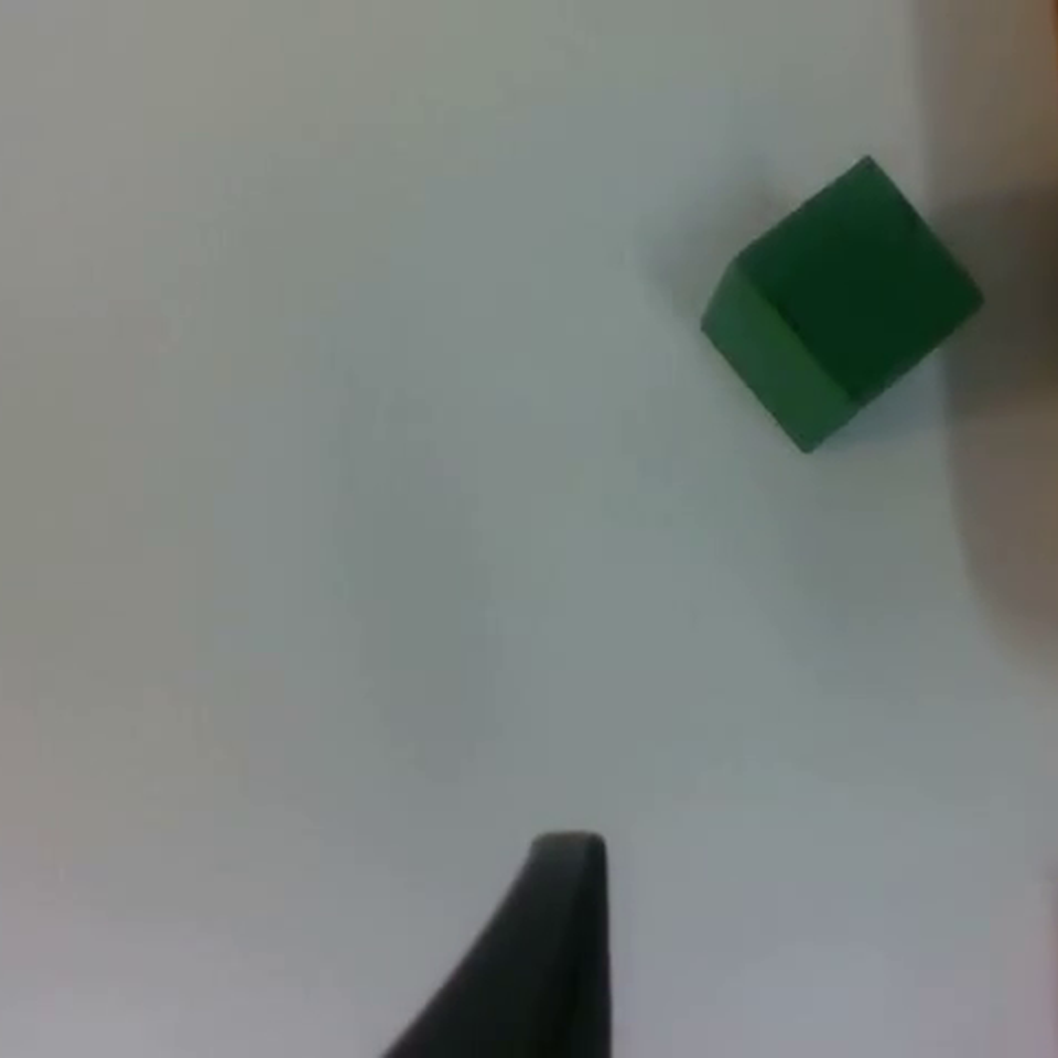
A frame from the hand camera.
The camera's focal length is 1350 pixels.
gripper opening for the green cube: 6.5cm
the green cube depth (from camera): 34.8cm
